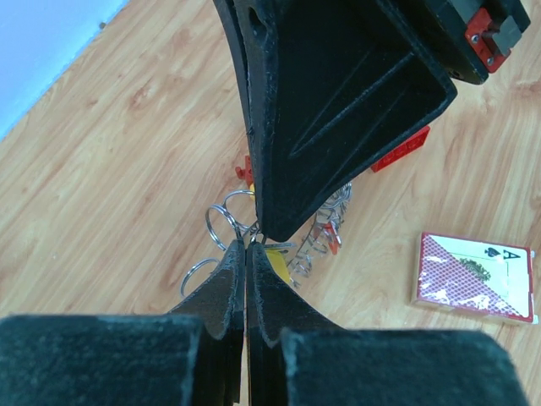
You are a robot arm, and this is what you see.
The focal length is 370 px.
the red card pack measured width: 65 mm
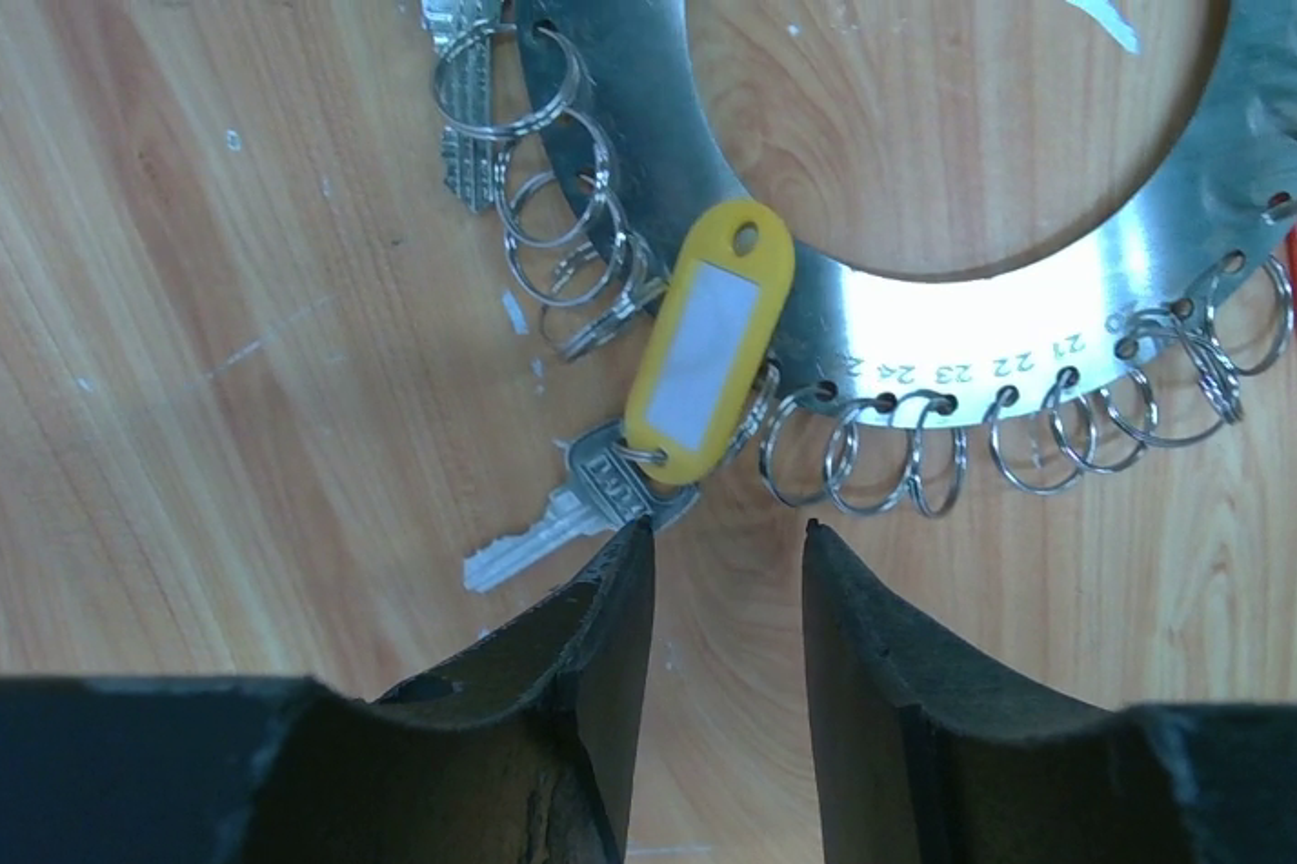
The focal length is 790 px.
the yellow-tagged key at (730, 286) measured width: 19 mm
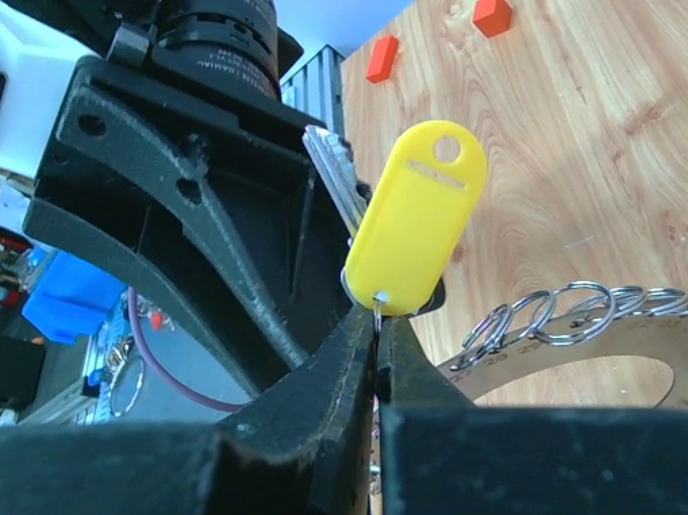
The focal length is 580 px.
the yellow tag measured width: 21 mm
